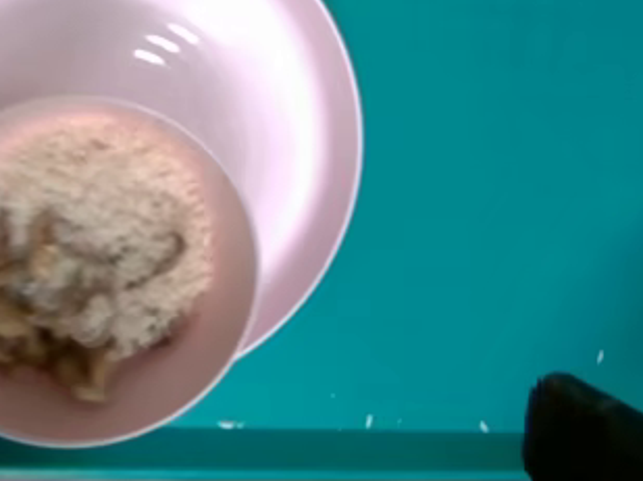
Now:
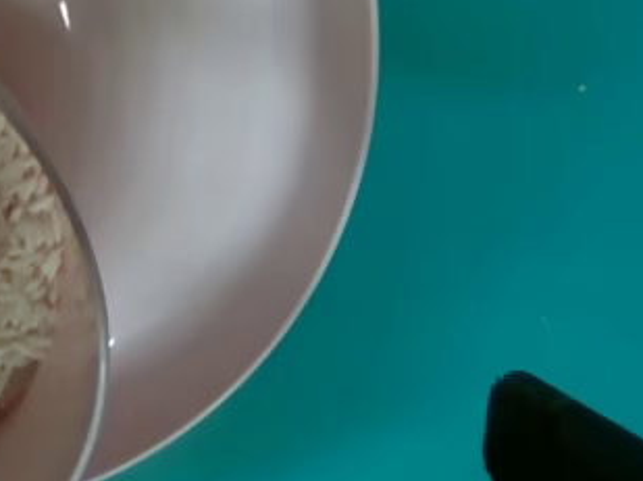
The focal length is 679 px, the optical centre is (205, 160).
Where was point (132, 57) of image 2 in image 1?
[234, 126]
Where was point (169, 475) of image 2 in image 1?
[271, 363]
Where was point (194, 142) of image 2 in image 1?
[270, 166]
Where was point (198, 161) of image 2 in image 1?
[273, 176]
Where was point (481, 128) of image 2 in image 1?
[418, 142]
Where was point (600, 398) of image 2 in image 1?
[510, 289]
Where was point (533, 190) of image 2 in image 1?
[451, 172]
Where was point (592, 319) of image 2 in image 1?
[496, 242]
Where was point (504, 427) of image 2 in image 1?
on the gripper
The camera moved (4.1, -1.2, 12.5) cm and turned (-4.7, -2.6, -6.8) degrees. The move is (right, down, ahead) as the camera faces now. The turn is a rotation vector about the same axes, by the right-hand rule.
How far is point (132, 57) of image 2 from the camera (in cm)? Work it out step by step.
In image 1: (234, 126)
Lens distortion: small
Corrected for the turn = (234, 126) rotated by (4.7, 2.6, 6.8) degrees = (272, 75)
Disparity in x = 272 − 132 = 140 px
Pixels from centre = 272 − 205 = 67 px
Depth = (focal length × move right − pixels from centre × move ahead) ÷ disparity = (679 × 4.1 − 67 × 12.5) ÷ 140 = (2783.9 − 837.5) ÷ 140 = 1946.4 ÷ 140 = 13.9 cm
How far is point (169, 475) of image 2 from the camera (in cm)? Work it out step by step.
In image 1: (271, 363)
Lens distortion: small
Corrected for the turn = (271, 363) rotated by (4.7, 2.6, 6.8) degrees = (280, 313)
Disparity in y = 313 − 475 = -162 px
Pixels from centre = 313 − 160 = 153 px
Depth = (focal length × move down − pixels from centre × move ahead) ÷ disparity = (679 × (-1.2) − 153 × 12.5) ÷ (-162) = (-814.8 − 1912.5) ÷ (-162) = -2727.3 ÷ (-162) = 16.8 cm
